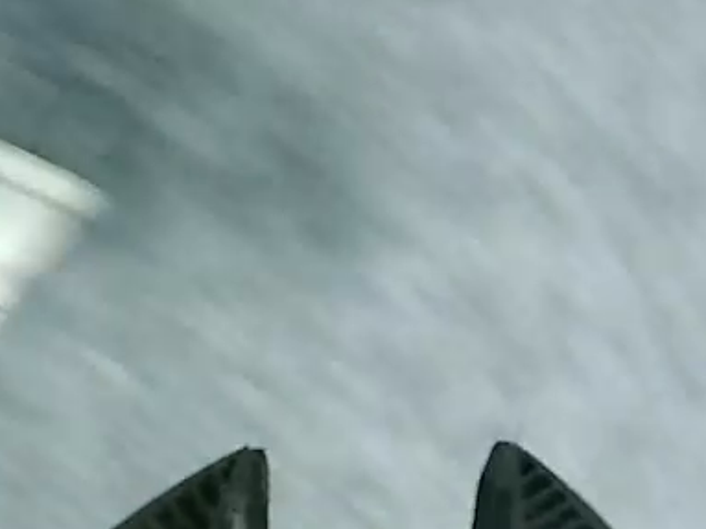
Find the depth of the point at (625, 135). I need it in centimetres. approximately 17.1 centimetres
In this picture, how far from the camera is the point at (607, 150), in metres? approximately 0.172 metres
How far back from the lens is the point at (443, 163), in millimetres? approximately 171 millimetres
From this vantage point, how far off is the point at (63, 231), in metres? approximately 0.169 metres
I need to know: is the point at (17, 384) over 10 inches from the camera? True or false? false
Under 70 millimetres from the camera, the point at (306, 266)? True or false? false
